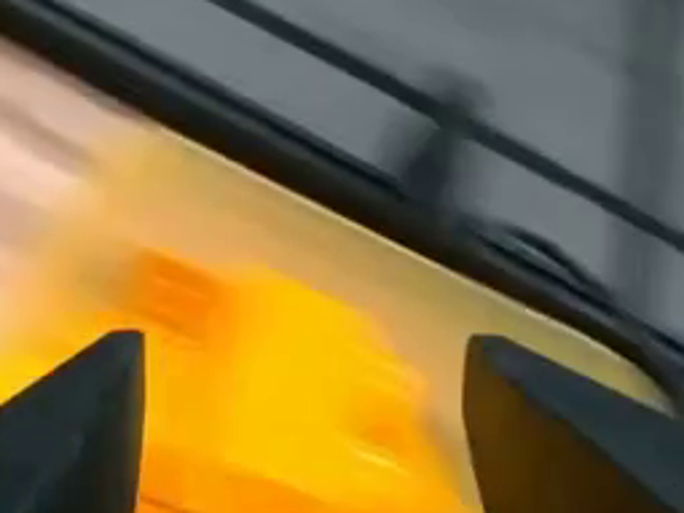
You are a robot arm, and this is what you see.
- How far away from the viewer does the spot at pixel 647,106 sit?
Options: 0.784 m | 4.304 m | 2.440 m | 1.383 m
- 2.440 m
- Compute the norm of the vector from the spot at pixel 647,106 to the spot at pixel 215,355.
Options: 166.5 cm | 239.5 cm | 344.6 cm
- 239.5 cm
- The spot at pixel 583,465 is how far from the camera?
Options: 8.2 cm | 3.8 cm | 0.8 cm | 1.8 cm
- 8.2 cm
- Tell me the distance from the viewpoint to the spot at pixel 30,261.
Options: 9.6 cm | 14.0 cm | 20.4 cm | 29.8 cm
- 29.8 cm
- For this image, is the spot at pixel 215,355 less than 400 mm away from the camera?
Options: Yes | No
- Yes
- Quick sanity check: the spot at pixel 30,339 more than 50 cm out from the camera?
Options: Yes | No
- No
